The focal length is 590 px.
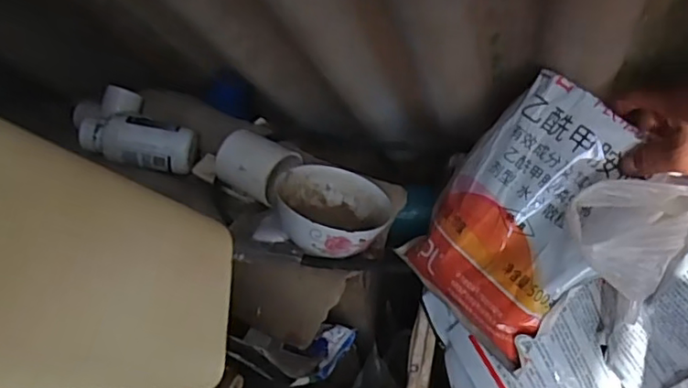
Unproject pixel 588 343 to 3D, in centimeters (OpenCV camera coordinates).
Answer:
(22.6, 13.8, 50.8)

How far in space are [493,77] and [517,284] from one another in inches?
9.92

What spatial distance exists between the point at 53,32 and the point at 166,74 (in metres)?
0.134

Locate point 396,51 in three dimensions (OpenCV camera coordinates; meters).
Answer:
(0.059, -0.154, 0.646)

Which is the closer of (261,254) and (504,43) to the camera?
(504,43)

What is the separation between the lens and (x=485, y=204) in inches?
20.38

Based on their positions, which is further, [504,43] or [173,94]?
[173,94]

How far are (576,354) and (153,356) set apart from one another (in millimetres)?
467

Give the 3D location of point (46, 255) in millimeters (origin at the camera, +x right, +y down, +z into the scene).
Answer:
(-50, 11, 108)

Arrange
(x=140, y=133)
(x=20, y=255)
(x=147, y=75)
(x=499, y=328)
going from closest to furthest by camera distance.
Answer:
(x=20, y=255)
(x=499, y=328)
(x=140, y=133)
(x=147, y=75)

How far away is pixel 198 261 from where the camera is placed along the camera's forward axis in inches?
5.58

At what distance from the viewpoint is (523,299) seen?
460 mm

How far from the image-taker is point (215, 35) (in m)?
0.676

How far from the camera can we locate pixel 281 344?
0.623 metres

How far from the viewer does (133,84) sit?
878 millimetres

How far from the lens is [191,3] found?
2.031ft

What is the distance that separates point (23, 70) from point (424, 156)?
560mm

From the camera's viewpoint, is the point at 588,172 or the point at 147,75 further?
the point at 147,75

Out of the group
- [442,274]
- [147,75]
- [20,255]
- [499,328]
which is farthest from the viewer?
[147,75]

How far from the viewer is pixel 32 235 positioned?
105 millimetres

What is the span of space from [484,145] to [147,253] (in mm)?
459

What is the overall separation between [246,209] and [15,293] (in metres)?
0.636

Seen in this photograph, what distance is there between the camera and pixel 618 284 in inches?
14.86
